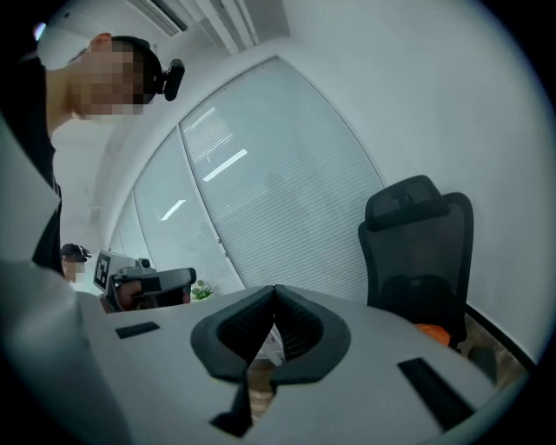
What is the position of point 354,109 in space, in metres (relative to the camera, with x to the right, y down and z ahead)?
(0.492, -0.693, 0.600)

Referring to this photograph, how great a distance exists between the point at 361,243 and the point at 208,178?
1090mm

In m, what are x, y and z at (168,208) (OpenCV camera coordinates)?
(-0.978, -0.102, 1.003)

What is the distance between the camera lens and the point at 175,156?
95.6cm

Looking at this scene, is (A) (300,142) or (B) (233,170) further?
(B) (233,170)

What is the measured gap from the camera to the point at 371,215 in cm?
53.4

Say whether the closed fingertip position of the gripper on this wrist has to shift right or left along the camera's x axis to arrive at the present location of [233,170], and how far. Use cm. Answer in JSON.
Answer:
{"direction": "left", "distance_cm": 27.9}

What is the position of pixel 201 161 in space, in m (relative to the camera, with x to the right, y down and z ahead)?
(-0.571, -0.451, 0.887)

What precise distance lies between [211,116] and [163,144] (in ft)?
2.139

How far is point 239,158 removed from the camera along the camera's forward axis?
0.818 metres

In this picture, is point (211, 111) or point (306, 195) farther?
point (211, 111)

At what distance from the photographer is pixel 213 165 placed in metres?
0.865

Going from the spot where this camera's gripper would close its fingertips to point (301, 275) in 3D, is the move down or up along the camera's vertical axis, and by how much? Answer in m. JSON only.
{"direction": "down", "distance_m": 0.300}

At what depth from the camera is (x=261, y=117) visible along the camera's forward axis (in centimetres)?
76.6

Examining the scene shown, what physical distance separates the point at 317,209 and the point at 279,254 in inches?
14.10

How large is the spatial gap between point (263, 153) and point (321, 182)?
15.78 inches

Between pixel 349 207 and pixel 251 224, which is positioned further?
pixel 251 224

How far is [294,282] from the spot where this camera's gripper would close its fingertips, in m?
0.784

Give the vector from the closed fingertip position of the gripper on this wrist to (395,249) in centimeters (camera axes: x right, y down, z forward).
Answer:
(54.0, 8.3, 34.4)

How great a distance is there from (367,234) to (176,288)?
763 mm

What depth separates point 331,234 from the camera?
72.6 centimetres

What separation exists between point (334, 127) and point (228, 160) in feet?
2.377

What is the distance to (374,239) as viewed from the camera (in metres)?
0.553

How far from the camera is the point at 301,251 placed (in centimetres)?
77.1

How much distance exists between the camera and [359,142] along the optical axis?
2.119 ft
